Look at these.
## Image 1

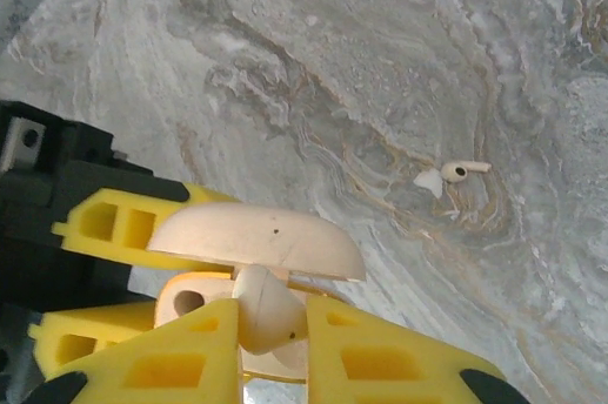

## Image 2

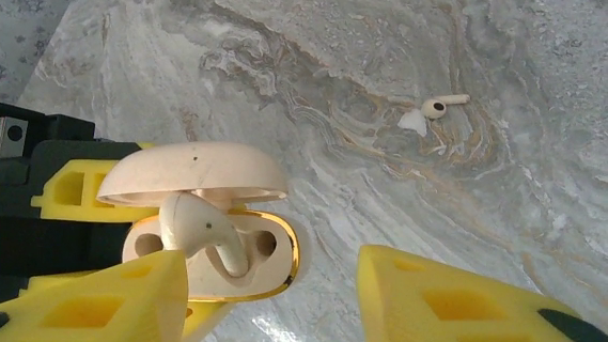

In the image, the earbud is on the left.
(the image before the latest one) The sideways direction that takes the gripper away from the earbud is left.
